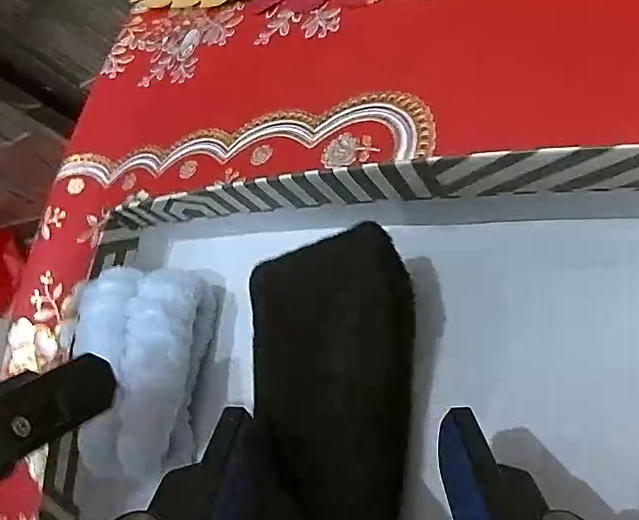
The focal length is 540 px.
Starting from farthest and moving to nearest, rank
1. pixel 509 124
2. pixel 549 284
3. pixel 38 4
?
1. pixel 38 4
2. pixel 509 124
3. pixel 549 284

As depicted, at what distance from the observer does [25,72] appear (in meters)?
0.966

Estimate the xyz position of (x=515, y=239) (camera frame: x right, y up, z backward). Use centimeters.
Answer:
(6.0, 0.7, -15.5)

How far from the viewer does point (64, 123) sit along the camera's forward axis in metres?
1.078

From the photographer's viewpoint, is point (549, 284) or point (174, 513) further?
point (549, 284)

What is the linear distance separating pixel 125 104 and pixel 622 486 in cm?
34.7

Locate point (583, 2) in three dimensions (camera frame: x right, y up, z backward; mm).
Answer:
(103, 103, -176)

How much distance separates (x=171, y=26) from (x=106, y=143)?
10.0 cm

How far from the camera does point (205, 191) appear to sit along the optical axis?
0.619ft

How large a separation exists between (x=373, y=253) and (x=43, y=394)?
98mm

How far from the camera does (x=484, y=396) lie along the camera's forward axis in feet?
0.474

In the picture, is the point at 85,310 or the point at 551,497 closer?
the point at 551,497

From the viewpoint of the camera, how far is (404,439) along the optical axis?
14.2 centimetres

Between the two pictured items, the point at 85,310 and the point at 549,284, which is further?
the point at 85,310

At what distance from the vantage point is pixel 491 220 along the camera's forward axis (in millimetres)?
159

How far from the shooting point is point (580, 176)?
0.415ft

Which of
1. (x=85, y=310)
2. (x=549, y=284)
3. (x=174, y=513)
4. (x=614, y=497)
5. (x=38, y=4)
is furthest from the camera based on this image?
(x=38, y=4)

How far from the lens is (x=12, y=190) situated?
1.600 m

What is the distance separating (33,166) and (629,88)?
1472 mm

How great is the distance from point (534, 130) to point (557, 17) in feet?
0.183

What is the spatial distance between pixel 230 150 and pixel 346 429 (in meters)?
0.163

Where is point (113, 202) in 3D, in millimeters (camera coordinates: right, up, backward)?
(-122, 35, -301)

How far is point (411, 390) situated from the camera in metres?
0.157
